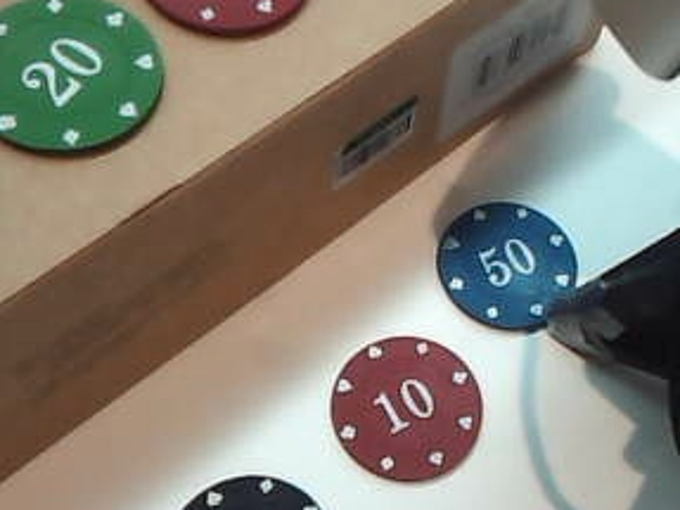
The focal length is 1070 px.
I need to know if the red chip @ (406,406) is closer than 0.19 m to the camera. no
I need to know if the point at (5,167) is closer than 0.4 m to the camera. yes
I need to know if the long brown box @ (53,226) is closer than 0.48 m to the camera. yes
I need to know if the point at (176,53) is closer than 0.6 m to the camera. yes
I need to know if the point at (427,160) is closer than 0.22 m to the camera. no
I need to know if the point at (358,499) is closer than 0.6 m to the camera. yes
